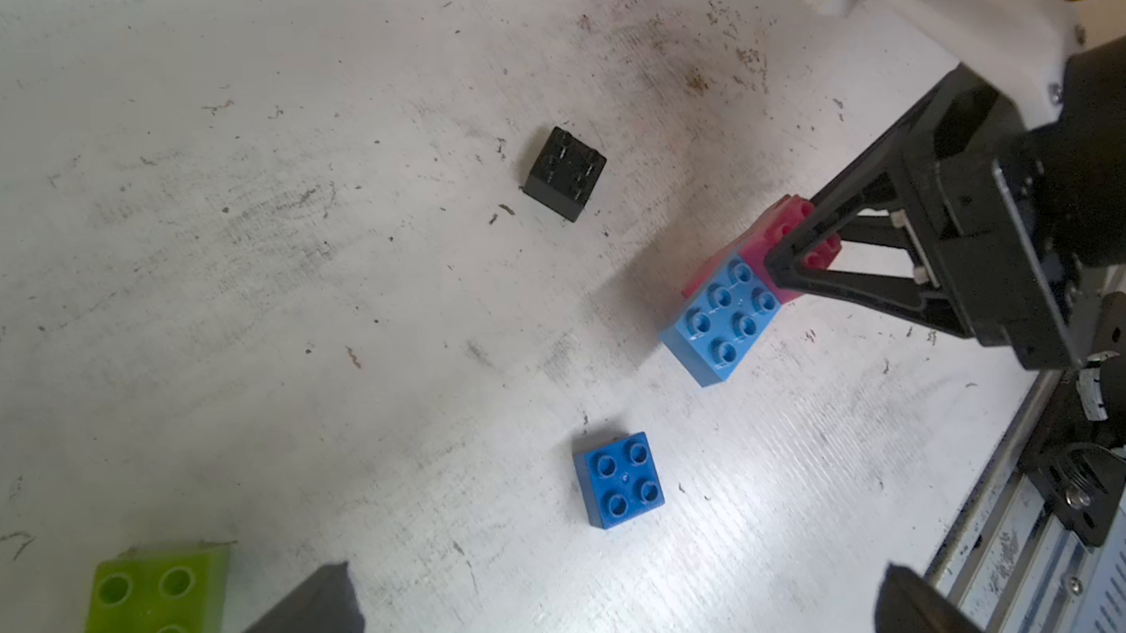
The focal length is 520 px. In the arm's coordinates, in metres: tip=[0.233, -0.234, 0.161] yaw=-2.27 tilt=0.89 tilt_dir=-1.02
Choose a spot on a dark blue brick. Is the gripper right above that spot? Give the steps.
Dark blue brick: pixel (619, 478)
Where the gripper would land: (492, 544)
Offset right in the picture ≈ 0.051 m
Offset up in the picture ≈ 0.025 m
Picture right, in the arm's axes = (cos(yaw), sin(yaw)) = (cos(-2.27), sin(-2.27)) = (-0.644, -0.765)
Picture up, in the arm's axes = (-sin(yaw), cos(yaw)) = (0.765, -0.644)
Move = offset right × picture right + offset up × picture up = 0.051 × (-0.644, -0.765) + 0.025 × (0.765, -0.644) = (-0.014, -0.055) m
New position = tip + move = (0.233, -0.234) + (-0.014, -0.055) = (0.219, -0.289) m
Length of the move = √((-0.014)² + (-0.055)²) = 0.057 m
Lined up (within 0.02 m)? 0.057 ≥ 0.02, so no
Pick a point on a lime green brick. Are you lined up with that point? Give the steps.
Lime green brick: pixel (150, 609)
Where the gripper would land: (492, 544)
Offset right in the picture ≈ -0.110 m
Offset up in the picture ≈ -0.015 m
Picture right, in the arm's axes = (cos(yaw), sin(yaw)) = (cos(-2.27), sin(-2.27)) = (-0.644, -0.765)
Picture up, in the arm's axes = (-sin(yaw), cos(yaw)) = (0.765, -0.644)
Move = offset right × picture right + offset up × picture up = -0.110 × (-0.644, -0.765) + (-0.015) × (0.765, -0.644) = (0.059, 0.094) m
New position = tip + move = (0.233, -0.234) + (0.059, 0.094) = (0.292, -0.140) m
Length of the move = √(0.059² + 0.094²) = 0.111 m
Lined up (within 0.02 m)? 0.111 ≥ 0.02, so no
